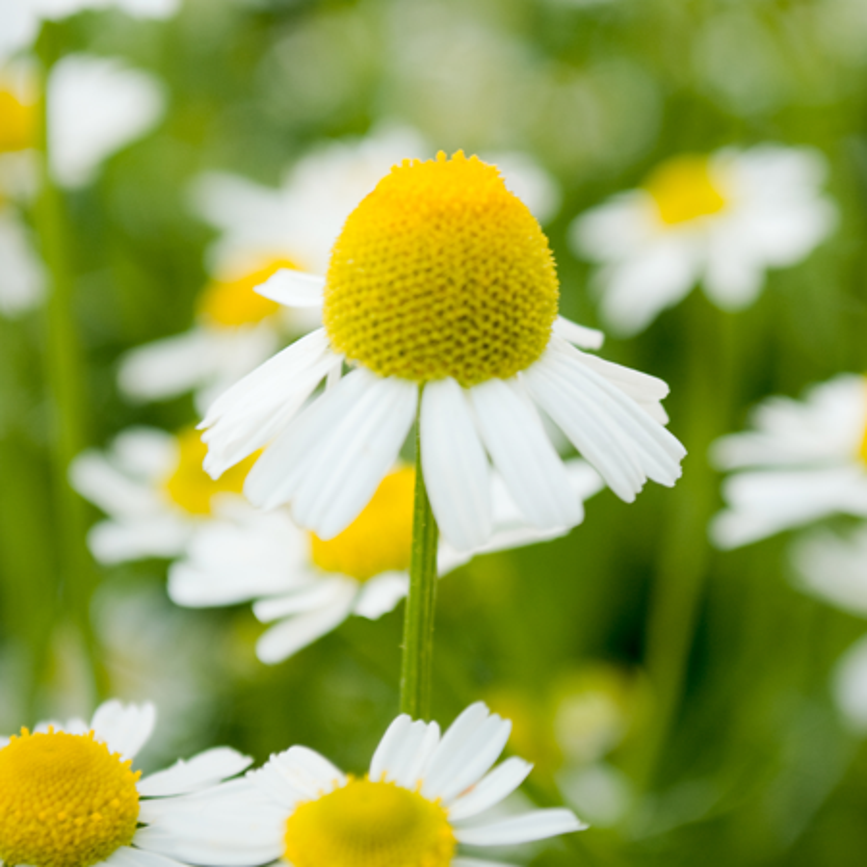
The green stem at (64, 382) is at a depth of 4.4 inches.
The real-world width of the daisy in foreground at (442, 361) is close to 0.7 inches.
The yellow pollen dome at (442, 276) has a depth from the camera of 2.9 inches.
Looking through the camera, the white petal at (336, 451) is about 2.8 inches away.
